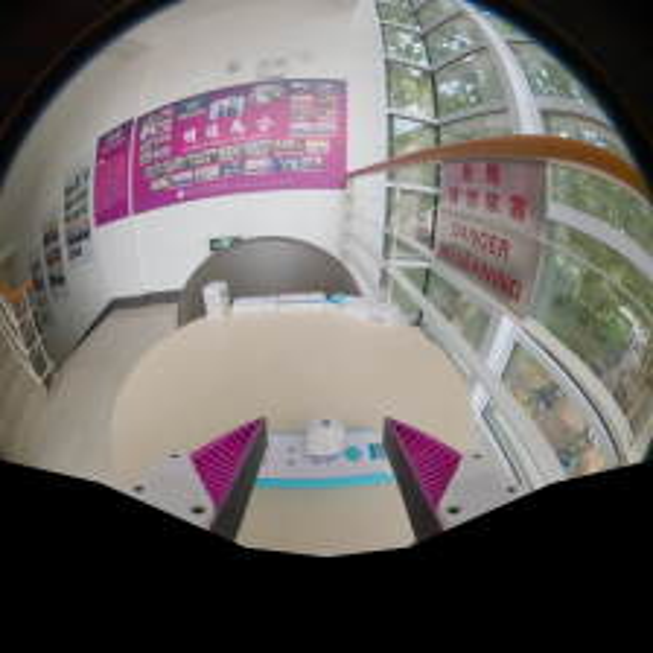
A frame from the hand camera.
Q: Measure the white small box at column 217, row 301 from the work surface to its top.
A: It's 0.075 metres tall.
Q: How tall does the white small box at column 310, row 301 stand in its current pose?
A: Its top is 0.023 metres up.
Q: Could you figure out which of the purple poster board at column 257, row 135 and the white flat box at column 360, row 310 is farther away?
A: The purple poster board is the more distant one.
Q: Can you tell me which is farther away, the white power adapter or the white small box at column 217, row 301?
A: It would be the white small box.
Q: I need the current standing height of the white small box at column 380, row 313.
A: It's 0.027 metres tall.
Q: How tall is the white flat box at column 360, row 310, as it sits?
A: I'd say 0.028 metres.
